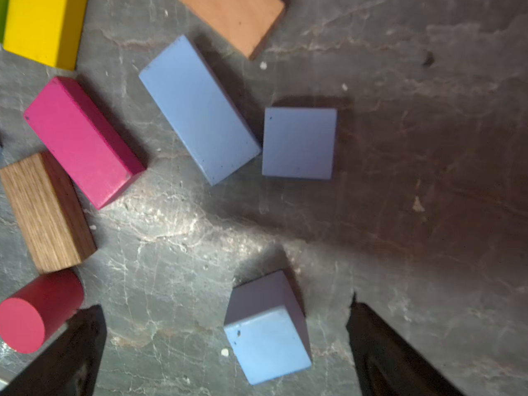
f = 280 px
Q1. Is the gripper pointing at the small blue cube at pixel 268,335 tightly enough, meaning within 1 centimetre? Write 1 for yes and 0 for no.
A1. 0

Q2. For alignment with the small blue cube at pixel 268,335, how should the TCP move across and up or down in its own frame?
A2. right: 19 millimetres / down: 27 millimetres

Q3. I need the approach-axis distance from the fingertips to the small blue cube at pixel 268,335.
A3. 15 millimetres

